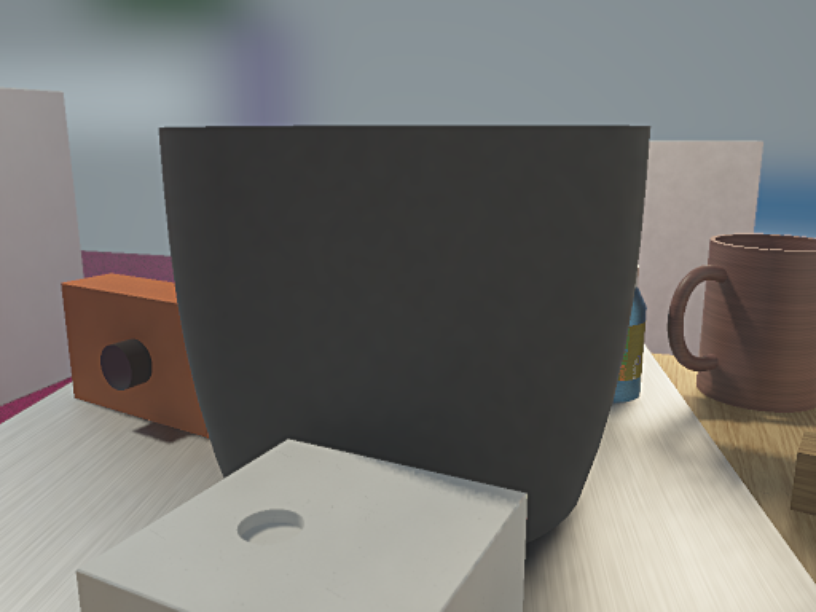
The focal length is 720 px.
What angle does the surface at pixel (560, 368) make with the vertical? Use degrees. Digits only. 5
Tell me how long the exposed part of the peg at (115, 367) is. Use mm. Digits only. 15
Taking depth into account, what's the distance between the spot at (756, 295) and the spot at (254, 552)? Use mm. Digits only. 371
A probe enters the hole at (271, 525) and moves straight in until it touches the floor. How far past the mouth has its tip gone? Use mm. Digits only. 4
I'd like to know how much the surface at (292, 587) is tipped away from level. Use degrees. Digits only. 0
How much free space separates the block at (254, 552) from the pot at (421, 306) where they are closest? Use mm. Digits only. 14
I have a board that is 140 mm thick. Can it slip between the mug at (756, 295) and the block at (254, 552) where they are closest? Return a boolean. true
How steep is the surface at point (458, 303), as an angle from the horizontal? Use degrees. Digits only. 87
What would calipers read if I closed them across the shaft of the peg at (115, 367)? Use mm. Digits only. 29
